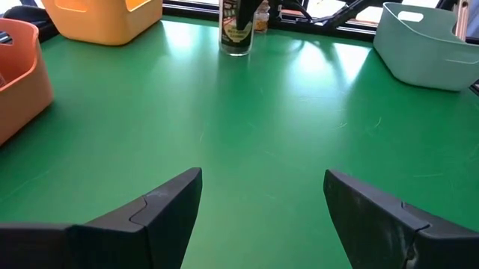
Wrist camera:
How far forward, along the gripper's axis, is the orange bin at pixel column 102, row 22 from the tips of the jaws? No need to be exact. 306 mm
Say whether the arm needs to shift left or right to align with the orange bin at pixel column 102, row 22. left
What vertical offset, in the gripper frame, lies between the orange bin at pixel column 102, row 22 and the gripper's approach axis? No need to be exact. 96 mm up
